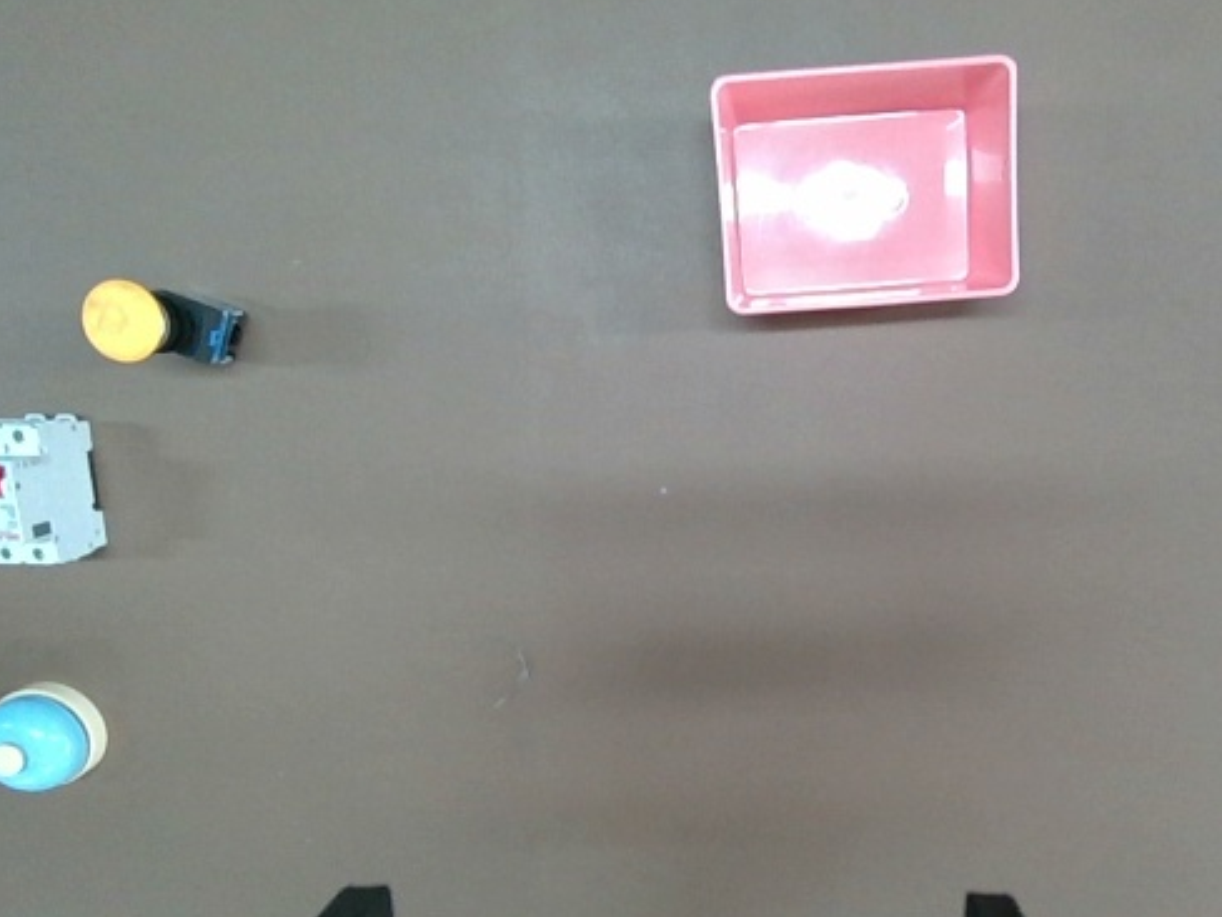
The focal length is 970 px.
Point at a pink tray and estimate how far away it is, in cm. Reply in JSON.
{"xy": [865, 179], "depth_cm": 52.6}
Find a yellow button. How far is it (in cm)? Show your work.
Location: (126, 321)
Endpoints: (92, 290), (154, 352)
Size in the image = √((154 - 92)² + (352 - 290)²) = 88 px
Actual size ≈ 4.1 cm
Depth = focal length × actual size / size in the image = 970 × 4.1 / 88 = 45.2 cm
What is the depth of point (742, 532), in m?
0.574
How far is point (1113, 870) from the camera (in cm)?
63.2
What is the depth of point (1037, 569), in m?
0.582
